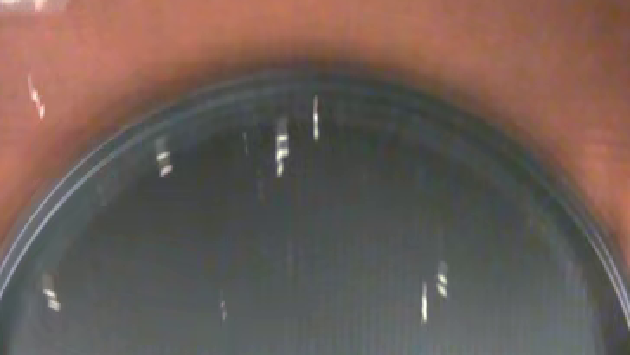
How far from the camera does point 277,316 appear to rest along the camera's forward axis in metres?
0.298

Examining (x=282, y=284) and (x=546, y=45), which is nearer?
(x=282, y=284)

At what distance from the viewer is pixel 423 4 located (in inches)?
13.15

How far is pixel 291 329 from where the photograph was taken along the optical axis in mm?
298

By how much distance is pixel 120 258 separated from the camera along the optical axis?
292 millimetres

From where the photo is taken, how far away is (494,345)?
0.309 metres

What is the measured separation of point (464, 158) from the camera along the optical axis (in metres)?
0.320

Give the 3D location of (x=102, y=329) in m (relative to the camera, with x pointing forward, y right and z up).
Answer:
(0.287, -0.111, -0.080)

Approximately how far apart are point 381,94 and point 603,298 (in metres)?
0.172

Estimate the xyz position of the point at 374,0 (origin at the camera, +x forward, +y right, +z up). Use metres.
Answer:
(0.331, 0.034, 0.101)

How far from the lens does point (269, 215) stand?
304 millimetres

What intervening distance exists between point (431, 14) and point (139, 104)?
0.572 feet

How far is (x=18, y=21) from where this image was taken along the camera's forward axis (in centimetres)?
30.6

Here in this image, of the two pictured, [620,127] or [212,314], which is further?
[620,127]

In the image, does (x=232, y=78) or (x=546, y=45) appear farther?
(x=546, y=45)

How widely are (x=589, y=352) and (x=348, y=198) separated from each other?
0.536 ft

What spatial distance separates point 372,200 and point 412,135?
0.043m

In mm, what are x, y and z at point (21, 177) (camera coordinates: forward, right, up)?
(296, -156, 0)

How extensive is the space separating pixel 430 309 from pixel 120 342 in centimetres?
16.7

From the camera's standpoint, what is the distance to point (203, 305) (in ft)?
0.966

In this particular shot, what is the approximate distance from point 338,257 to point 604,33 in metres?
0.211
